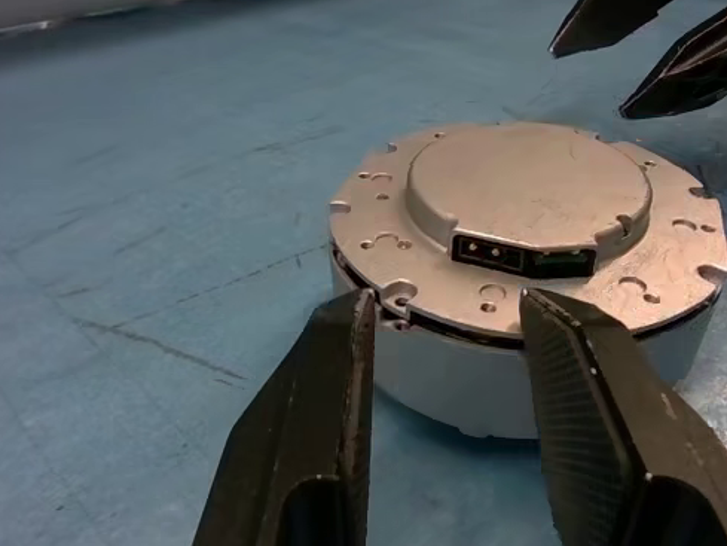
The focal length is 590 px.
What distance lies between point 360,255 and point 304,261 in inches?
2.57

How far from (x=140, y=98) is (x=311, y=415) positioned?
289 mm

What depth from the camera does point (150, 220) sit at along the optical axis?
0.21 m

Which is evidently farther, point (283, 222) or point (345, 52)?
point (345, 52)

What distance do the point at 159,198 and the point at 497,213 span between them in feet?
0.48

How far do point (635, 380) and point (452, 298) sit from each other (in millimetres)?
48

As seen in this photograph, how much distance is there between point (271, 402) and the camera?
0.224 feet

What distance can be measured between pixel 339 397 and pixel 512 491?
2.63 inches

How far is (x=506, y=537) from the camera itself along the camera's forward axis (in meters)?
0.11

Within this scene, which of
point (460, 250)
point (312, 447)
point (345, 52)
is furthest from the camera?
point (345, 52)

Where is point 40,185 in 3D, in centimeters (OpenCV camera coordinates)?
(-12.7, -3.5, 23.6)

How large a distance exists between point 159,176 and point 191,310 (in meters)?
0.09

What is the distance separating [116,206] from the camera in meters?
0.22

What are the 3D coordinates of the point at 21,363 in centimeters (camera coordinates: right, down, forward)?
(-8.8, 2.4, 15.5)

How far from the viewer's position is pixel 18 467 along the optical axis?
0.422 ft

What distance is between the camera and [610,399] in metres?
0.07

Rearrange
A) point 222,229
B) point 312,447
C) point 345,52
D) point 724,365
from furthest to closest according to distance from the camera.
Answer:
point 345,52 > point 222,229 > point 724,365 > point 312,447

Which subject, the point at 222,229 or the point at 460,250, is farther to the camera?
the point at 222,229

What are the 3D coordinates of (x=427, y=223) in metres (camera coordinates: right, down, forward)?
(0.014, -0.010, 0.125)

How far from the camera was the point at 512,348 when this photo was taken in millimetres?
105

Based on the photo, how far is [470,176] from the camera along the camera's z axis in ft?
0.43

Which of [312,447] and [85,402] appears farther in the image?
[85,402]

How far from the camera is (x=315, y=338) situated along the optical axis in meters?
0.08
